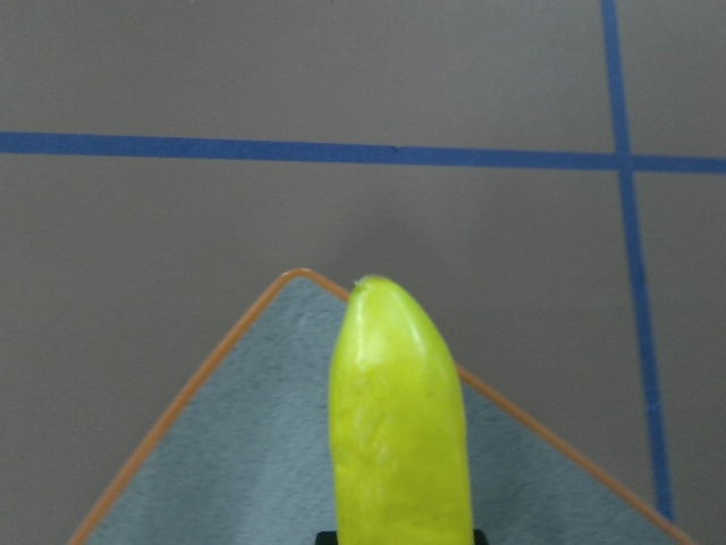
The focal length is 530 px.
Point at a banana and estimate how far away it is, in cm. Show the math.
Position in the image: (397, 403)
Edges: (329, 416), (462, 407)
Apparent size = √((462 - 329)² + (416 - 407)²) = 133 px
Actual size ≈ 4.1 cm
Distance from the camera = focal length × actual size / apparent size = 530 × 4.1 / 133 = 16.3 cm
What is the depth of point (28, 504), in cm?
23.2
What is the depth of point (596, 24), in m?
0.310
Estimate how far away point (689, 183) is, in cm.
31.0
